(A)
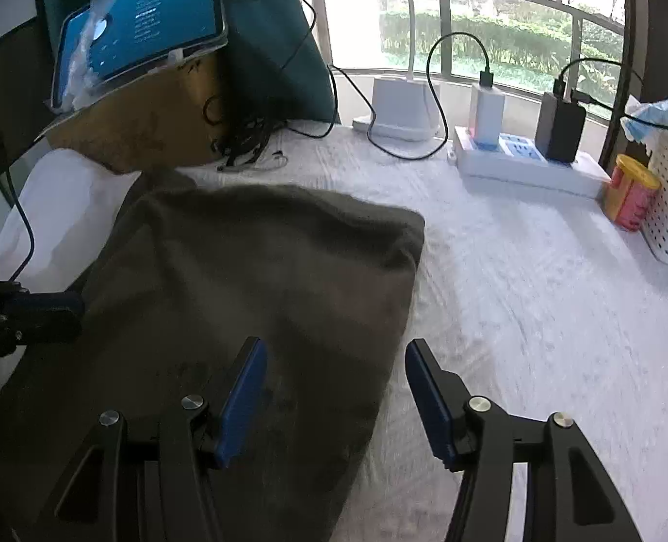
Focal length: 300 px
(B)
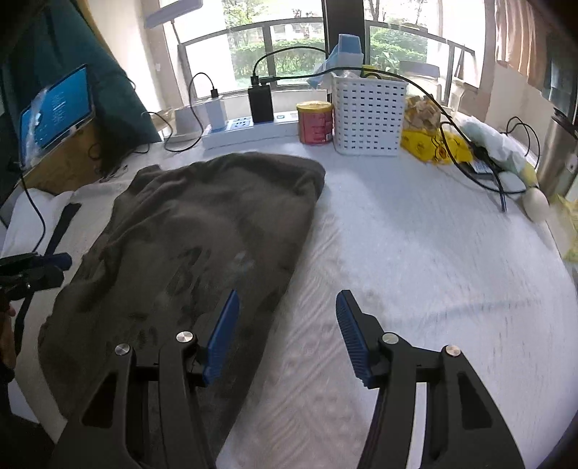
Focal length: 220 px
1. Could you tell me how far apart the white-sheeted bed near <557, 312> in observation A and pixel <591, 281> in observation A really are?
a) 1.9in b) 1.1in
a
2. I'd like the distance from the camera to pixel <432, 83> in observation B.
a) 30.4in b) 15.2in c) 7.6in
c
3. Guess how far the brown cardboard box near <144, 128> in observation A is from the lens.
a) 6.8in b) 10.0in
b
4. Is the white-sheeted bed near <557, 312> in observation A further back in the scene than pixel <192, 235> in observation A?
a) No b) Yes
a
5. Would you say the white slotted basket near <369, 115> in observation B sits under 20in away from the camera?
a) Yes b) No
a
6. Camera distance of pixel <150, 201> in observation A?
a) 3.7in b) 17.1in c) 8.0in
c
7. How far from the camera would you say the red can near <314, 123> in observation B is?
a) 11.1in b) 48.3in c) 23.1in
a
